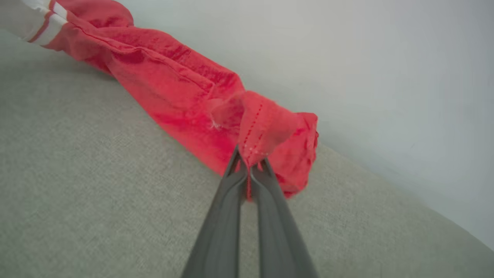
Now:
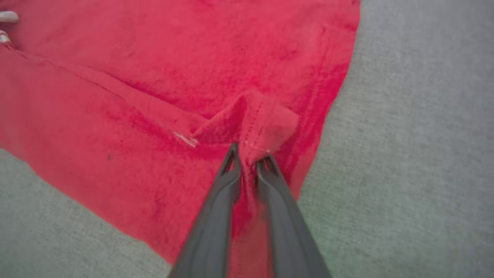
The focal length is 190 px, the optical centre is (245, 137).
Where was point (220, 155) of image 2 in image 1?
moved
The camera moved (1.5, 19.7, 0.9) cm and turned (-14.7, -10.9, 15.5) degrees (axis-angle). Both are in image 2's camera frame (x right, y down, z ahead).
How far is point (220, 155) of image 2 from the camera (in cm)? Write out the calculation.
Match in image 1: it moved, so can't triangulate
Depth by eye ≈ 11.9 cm
